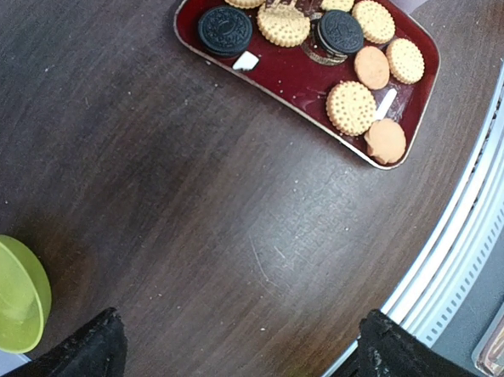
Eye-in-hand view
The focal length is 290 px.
Say someone nudges the lime-green round bowl near (4, 281) straight toward the middle of the picture. Would it slide right or left? -> right
Sharing only one half of the picture, left or right, which half would mostly show the lime-green round bowl near (4, 281)? -> left
